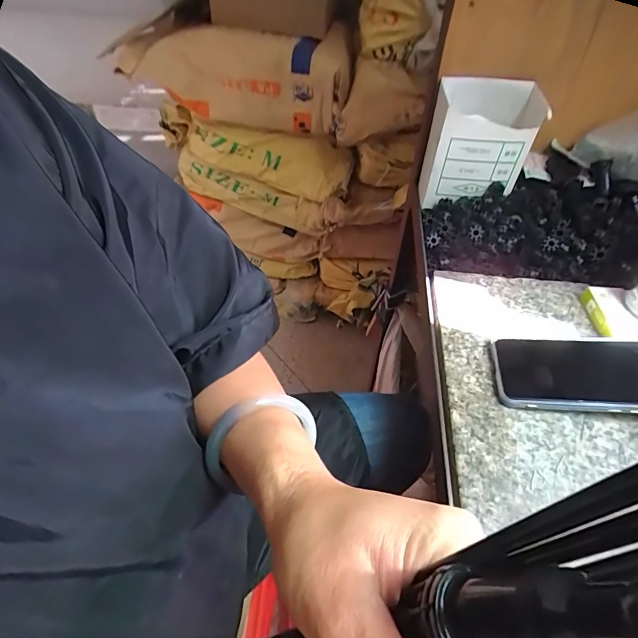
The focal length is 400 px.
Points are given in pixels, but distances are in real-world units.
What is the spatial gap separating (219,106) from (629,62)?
847 millimetres

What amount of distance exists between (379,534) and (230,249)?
0.718 ft

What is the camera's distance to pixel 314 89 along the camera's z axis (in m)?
0.93

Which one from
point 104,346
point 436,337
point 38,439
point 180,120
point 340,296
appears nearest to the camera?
point 38,439

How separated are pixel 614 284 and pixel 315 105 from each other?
2.534 feet

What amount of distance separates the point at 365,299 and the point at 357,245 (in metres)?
0.19

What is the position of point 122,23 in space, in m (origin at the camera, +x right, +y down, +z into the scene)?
(-0.631, -0.950, 1.291)

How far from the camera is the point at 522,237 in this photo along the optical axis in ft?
1.72

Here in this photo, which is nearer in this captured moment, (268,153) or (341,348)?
(268,153)

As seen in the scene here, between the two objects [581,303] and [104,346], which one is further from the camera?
[581,303]

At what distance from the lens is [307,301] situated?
4.728ft

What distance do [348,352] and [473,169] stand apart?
99.9 centimetres

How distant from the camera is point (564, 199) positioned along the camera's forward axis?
51.7 centimetres

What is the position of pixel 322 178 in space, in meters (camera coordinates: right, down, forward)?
(0.010, -0.389, 1.109)

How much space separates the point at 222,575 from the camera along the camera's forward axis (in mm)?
344

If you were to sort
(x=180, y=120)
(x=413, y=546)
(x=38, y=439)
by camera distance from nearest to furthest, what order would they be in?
1. (x=413, y=546)
2. (x=38, y=439)
3. (x=180, y=120)

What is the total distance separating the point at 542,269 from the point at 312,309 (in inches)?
40.79

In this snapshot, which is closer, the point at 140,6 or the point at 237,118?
the point at 237,118

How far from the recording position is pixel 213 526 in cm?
32.7

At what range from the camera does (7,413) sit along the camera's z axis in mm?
169

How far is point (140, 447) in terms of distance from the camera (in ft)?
0.72

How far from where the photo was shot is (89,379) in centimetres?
20.0

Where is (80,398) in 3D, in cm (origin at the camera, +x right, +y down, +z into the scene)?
(-11.6, 3.9, 19.5)
